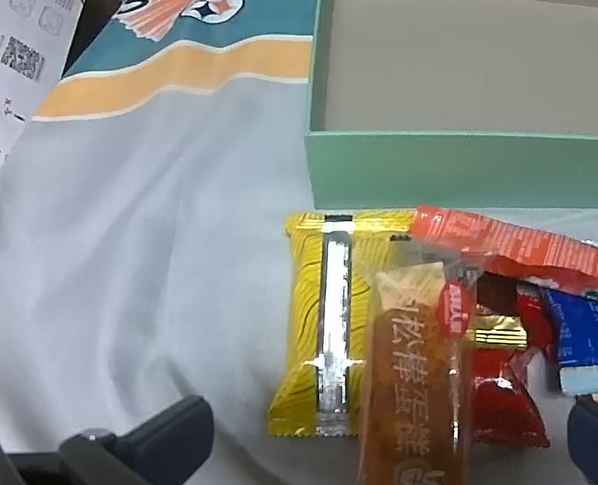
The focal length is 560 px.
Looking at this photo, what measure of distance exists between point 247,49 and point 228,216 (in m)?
0.159

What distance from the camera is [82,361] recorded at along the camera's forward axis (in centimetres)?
27.0

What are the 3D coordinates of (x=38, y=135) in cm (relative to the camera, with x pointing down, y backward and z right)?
(-8.0, -37.9, -19.7)

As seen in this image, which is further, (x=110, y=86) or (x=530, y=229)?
(x=110, y=86)

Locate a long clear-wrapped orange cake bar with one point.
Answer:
(416, 407)

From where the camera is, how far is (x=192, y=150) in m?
0.341

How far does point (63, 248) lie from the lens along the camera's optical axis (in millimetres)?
316

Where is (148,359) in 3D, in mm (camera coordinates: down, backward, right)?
(58, -269, -77)

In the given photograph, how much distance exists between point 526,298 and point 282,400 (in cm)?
12.5

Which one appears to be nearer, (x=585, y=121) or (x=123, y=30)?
(x=585, y=121)

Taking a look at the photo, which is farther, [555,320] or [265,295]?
[265,295]

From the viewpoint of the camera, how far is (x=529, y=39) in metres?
0.385

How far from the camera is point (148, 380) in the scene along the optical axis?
10.34 inches

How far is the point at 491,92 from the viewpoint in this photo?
35.2cm

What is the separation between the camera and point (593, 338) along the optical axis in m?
0.218

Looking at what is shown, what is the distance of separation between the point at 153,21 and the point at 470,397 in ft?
1.361

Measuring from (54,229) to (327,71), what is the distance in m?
0.207

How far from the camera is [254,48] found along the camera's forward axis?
40.3cm
